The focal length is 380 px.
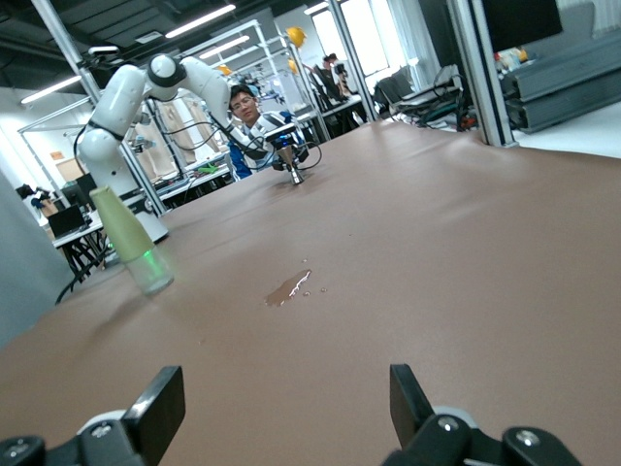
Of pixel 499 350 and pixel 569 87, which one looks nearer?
pixel 499 350

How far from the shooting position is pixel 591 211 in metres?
0.421

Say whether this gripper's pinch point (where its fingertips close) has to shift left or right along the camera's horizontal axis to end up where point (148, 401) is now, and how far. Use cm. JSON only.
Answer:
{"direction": "left", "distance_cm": 4.2}

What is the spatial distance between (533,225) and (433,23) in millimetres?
1151

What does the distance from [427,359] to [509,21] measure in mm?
1112

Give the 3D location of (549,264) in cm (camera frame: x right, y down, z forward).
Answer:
(23.4, 3.0, 36.7)

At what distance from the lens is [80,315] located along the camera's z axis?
869 millimetres

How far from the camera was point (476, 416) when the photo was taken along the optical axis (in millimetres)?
255

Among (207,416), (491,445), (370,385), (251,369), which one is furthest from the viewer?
(251,369)

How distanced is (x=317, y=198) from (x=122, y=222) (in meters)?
0.452

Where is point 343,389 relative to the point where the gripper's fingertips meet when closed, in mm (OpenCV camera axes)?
(38, 76, 164)

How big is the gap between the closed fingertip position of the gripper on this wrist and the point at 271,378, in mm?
239

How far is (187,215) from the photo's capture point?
157.6cm

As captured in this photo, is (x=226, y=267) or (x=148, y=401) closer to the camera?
(x=148, y=401)

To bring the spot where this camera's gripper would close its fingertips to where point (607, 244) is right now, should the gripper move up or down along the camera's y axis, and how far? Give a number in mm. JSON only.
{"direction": "up", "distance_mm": 51}

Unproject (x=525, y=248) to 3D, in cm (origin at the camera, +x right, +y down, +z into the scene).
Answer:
(23.2, 1.5, 40.7)

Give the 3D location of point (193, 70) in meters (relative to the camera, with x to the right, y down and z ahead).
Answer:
(-0.371, -0.511, 1.162)

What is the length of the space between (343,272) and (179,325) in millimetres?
274

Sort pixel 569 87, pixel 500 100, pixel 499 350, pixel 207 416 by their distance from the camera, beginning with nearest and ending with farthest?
1. pixel 499 350
2. pixel 207 416
3. pixel 500 100
4. pixel 569 87

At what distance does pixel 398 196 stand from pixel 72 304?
2.913 ft

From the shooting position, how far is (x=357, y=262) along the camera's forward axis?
1.785 ft

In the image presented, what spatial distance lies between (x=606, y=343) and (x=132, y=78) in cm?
125.7

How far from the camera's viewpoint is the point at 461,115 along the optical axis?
104.9 centimetres

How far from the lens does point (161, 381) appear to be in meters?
0.134

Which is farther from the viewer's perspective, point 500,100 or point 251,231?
point 251,231

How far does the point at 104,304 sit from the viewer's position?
0.873 m

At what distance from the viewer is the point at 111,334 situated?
67.7 centimetres
